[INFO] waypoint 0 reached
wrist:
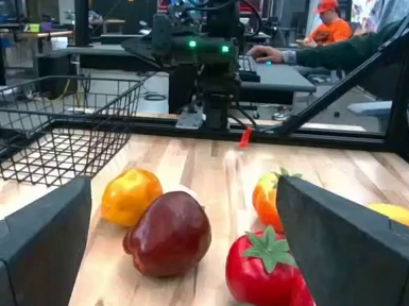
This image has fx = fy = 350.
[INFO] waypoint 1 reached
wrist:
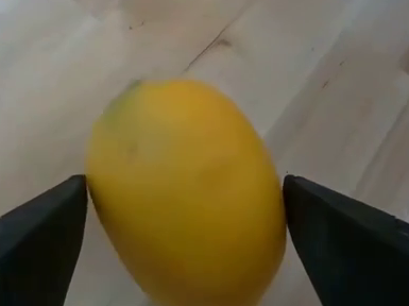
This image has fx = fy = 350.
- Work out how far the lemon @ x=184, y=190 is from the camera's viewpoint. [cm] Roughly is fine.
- around 9 cm
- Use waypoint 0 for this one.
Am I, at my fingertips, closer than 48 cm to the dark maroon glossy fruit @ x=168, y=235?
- yes
